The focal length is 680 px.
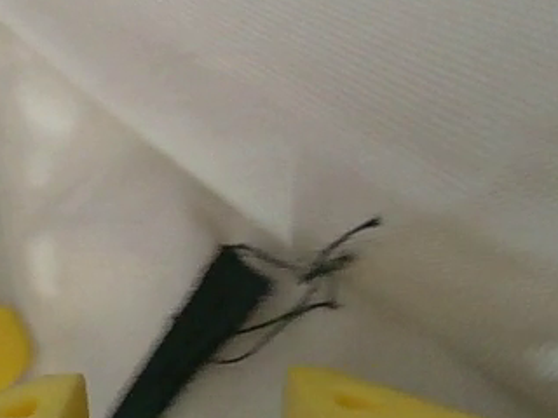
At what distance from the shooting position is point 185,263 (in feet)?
0.471

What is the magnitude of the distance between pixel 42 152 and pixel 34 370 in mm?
51

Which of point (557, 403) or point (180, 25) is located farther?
point (180, 25)

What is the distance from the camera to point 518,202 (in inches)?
4.72

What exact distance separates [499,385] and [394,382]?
1.7 cm

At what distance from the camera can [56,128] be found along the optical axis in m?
0.152

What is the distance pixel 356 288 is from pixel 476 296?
2.1cm

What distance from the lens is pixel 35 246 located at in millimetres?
157

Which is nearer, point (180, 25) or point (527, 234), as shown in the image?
point (527, 234)

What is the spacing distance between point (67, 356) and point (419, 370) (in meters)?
0.078

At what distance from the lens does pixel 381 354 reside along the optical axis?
130 millimetres

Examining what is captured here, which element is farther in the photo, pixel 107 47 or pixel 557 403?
pixel 107 47

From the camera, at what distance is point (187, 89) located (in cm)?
14.1

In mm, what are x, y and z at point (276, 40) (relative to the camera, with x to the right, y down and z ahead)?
(-1, -34, 135)

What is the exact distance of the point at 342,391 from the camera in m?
0.087

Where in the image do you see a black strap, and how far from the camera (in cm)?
(176, 363), 14.1 cm

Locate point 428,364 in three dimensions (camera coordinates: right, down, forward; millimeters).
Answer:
(26, 27, 128)

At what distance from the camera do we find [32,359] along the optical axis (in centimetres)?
15.8
